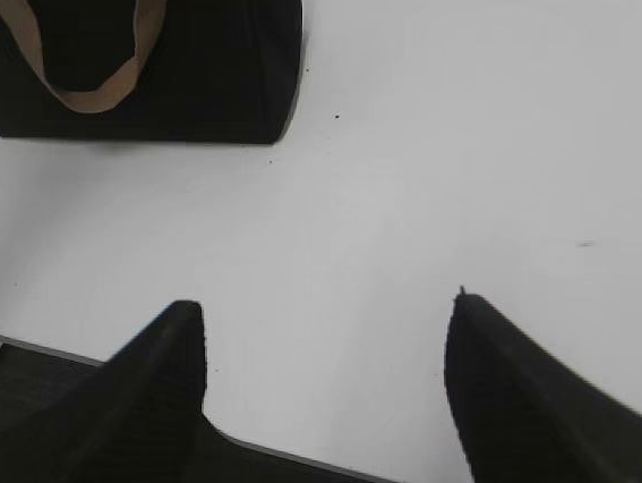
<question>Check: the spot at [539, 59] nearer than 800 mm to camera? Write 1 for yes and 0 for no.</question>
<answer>1</answer>
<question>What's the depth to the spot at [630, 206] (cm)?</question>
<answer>37.8</answer>
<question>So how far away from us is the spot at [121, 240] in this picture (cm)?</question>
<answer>40.5</answer>
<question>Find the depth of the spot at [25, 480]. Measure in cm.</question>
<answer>6.2</answer>
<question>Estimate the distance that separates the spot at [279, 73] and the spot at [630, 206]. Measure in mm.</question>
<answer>271</answer>
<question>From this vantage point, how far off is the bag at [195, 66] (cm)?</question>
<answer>39.9</answer>
